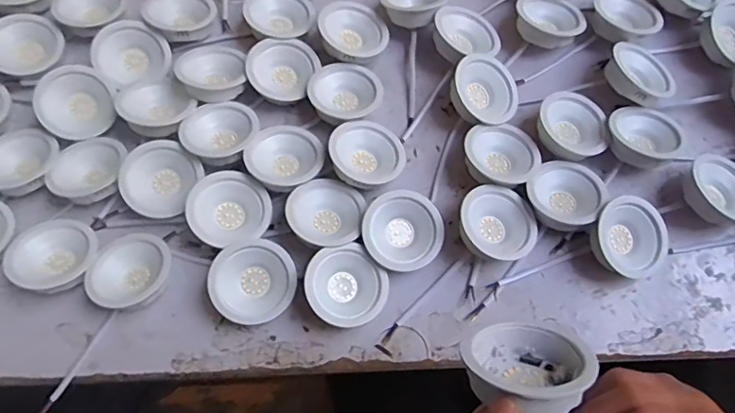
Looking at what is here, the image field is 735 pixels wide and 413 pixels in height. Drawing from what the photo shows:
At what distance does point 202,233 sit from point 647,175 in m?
0.422

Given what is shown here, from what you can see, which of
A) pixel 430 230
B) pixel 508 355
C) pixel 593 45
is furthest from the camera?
pixel 593 45

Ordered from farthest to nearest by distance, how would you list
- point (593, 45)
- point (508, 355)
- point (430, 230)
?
point (593, 45) → point (430, 230) → point (508, 355)

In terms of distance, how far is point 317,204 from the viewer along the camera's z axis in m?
0.502

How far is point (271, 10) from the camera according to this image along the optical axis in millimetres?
579

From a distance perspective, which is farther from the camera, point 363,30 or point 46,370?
point 363,30

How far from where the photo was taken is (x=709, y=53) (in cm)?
53.1

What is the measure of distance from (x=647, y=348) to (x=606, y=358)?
3.8 cm

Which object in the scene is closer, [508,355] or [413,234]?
[508,355]

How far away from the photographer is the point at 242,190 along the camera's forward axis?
50.7 centimetres

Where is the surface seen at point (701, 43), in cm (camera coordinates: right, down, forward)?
(34.8, -16.9, 53.5)

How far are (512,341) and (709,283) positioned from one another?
27.6cm

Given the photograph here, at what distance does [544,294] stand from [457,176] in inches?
5.44

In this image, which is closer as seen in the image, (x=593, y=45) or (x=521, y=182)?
(x=521, y=182)

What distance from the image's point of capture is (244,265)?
48.6 cm

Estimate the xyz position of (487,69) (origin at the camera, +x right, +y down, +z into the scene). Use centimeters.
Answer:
(12.0, -13.7, 52.8)

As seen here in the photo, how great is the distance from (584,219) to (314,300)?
245mm

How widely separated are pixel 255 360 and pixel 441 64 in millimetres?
341

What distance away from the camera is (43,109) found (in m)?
0.544

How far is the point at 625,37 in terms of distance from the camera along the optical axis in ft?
1.733

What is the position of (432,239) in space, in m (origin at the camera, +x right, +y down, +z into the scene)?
(0.060, 0.030, 0.483)

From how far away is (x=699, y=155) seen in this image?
0.508 meters

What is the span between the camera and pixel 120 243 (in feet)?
1.659
